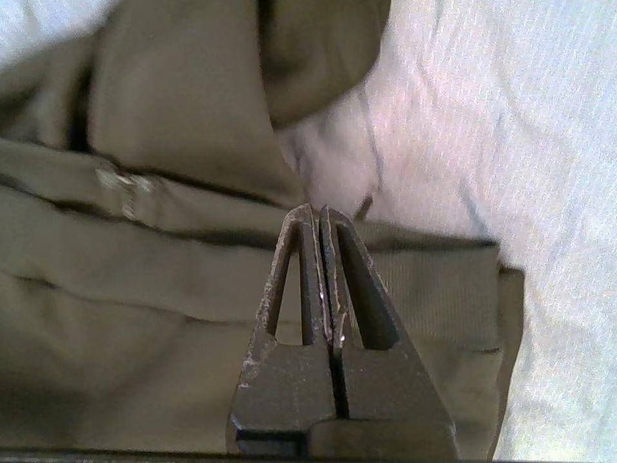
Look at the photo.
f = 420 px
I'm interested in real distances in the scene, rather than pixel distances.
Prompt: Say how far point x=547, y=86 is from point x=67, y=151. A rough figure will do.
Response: around 314mm

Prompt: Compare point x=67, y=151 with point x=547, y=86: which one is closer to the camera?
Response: point x=67, y=151

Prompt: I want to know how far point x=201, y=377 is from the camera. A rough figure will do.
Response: around 227mm

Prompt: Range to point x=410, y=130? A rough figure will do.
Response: around 294mm

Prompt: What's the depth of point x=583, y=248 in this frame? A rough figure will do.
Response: around 307mm

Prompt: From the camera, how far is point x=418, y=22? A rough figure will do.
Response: around 285mm

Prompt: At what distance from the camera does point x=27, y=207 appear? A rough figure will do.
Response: around 227mm

